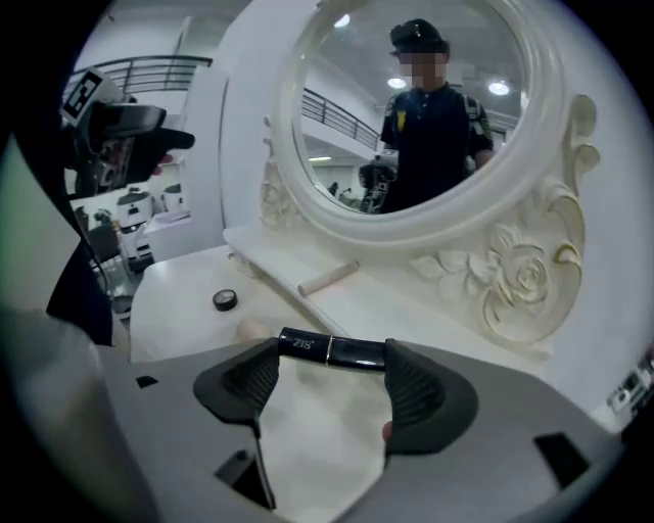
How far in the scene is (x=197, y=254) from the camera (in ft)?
1.46

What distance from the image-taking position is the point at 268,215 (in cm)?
42.6

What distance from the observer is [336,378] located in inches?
7.46

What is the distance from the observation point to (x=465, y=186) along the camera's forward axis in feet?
0.41

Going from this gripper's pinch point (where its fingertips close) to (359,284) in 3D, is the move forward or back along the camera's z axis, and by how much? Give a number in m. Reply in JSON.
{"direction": "forward", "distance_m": 0.131}

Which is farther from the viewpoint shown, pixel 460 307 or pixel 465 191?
pixel 460 307

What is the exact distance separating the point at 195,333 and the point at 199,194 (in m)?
1.22

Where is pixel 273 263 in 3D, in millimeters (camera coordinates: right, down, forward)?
(-105, 0, 274)

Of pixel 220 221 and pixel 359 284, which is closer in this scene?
pixel 359 284

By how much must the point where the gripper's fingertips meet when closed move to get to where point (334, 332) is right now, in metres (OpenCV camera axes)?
(0.012, 0.024, 0.056)

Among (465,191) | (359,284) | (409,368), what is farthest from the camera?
(359,284)

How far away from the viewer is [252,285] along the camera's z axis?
35.2 cm

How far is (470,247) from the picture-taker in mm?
144

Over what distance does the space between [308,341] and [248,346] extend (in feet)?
0.12

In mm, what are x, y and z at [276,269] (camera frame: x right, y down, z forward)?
(-92, 10, 256)

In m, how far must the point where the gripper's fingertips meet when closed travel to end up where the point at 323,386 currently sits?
0.14

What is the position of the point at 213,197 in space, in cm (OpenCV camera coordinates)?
(-93.0, -52.0, 99.8)

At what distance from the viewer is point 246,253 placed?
0.30m

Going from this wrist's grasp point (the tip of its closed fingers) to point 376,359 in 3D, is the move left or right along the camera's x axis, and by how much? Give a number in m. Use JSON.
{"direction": "right", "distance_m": 0.036}

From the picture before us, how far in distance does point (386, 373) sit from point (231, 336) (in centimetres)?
25.7

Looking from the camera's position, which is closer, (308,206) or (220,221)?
(308,206)

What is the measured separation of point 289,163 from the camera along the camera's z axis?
301 mm

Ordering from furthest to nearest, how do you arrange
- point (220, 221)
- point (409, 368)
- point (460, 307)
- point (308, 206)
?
point (220, 221)
point (308, 206)
point (460, 307)
point (409, 368)

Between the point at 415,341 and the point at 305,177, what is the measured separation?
13.80 inches

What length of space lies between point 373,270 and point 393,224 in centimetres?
8.8

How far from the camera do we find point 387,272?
0.767 ft

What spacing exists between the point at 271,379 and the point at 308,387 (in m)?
0.14
